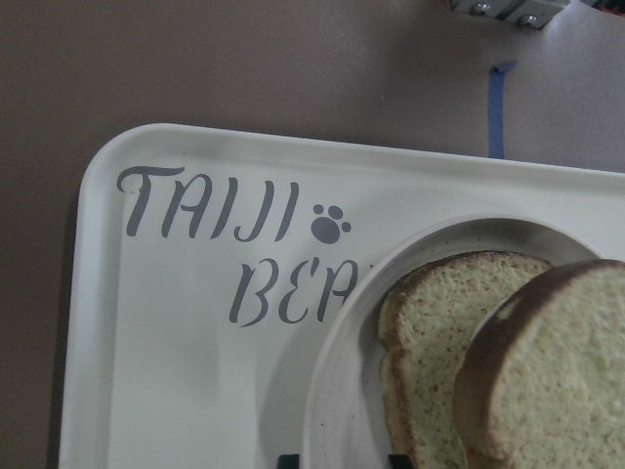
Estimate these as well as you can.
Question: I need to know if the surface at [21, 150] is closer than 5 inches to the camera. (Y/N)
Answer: N

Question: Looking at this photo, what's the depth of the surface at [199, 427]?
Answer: 7.9 inches

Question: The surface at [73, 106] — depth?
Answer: 8.2 inches

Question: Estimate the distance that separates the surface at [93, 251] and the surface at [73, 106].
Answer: 2.7 inches

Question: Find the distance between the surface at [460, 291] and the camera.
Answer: 7.9 inches

